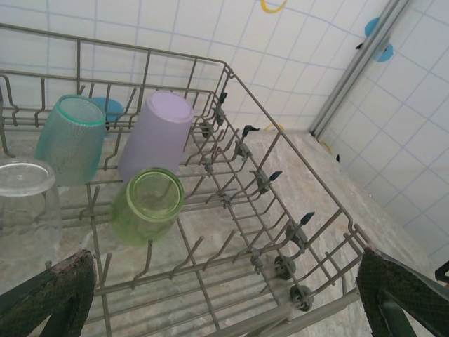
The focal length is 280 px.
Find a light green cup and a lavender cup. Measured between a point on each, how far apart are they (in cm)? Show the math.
Light green cup: pixel (147, 204), depth ~ 29.8 cm
Lavender cup: pixel (159, 132), depth ~ 33.0 cm
Difference across the image ~ 8.3 cm
Depth difference = 33.0 - 29.8 = 3.2 cm
Total distance = sqrt(difference across the image**2 + depth difference**2) = sqrt(8.3**2 + 3.2**2) = 8.9 cm
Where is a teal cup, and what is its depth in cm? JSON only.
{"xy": [68, 138], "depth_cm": 31.1}
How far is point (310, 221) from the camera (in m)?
0.53
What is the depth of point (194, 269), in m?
0.35
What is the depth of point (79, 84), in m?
0.47
